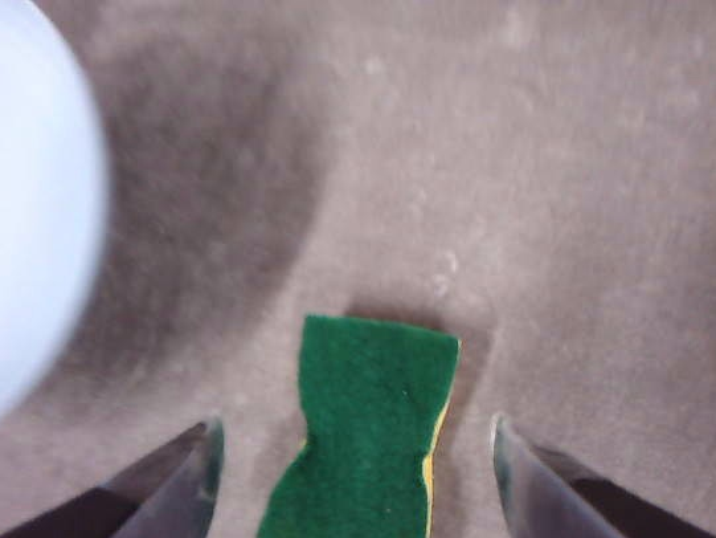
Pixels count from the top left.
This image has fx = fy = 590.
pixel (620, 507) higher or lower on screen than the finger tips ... Lower.
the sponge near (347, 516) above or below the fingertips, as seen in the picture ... Below.
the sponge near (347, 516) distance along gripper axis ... 0.074 metres.
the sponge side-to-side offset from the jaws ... 0.005 metres to the left.
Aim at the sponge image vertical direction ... Down.
